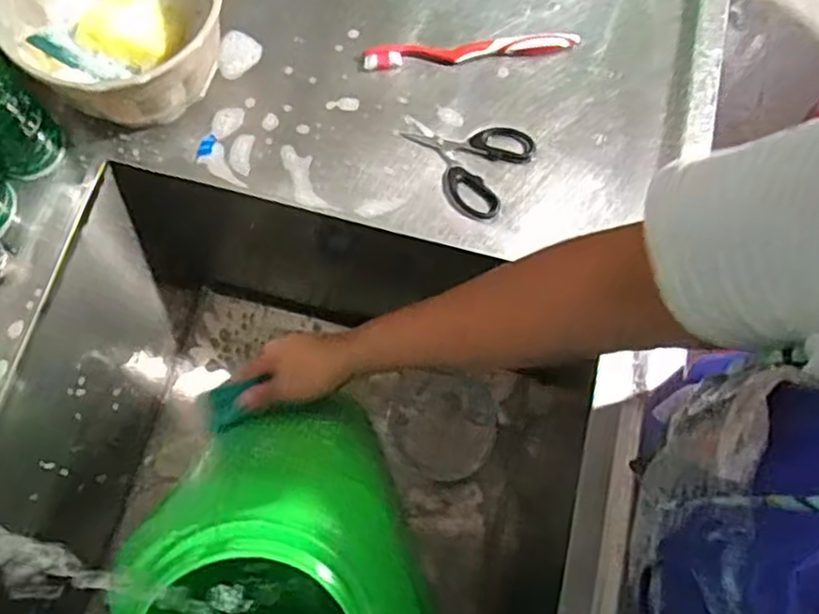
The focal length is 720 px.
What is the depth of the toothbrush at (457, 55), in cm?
61.4
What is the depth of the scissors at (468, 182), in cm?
58.9
